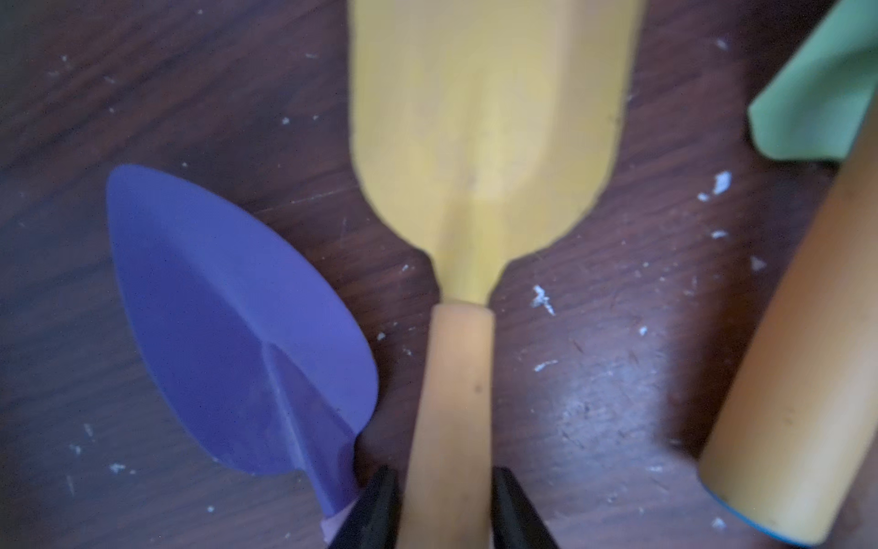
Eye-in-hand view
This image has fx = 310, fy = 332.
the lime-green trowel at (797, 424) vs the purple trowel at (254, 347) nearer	The lime-green trowel.
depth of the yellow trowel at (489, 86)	3 inches.
